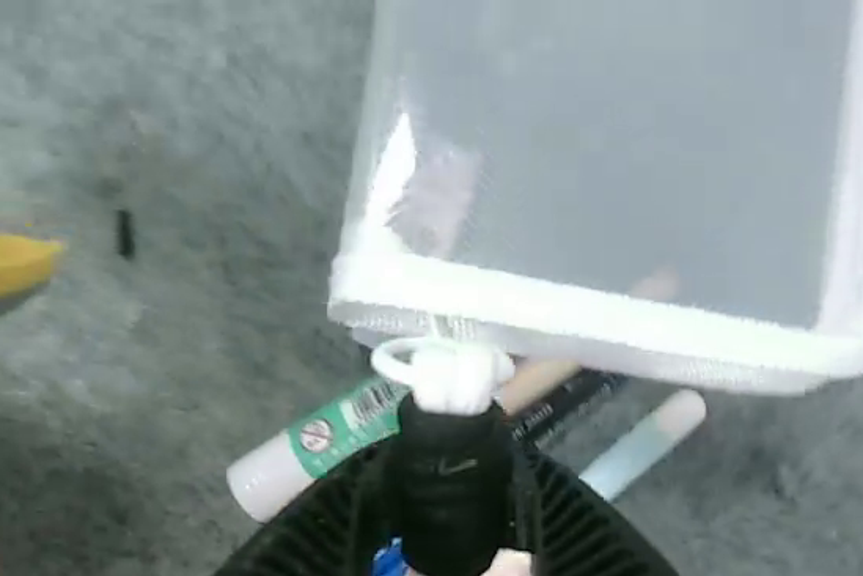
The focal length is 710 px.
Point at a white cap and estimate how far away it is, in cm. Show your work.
Location: (268, 479)
Opposite edges: (236, 500), (299, 461)
Apparent size = sqrt((299 - 236)^2 + (500 - 461)^2) = 74 px
Physical size: about 2.0 cm
Distance from the camera = focal length * physical size / apparent size = 710 * 2.0 / 74 = 19.2 cm
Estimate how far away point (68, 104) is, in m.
0.194
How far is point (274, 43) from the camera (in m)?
0.194
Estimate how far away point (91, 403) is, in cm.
20.7
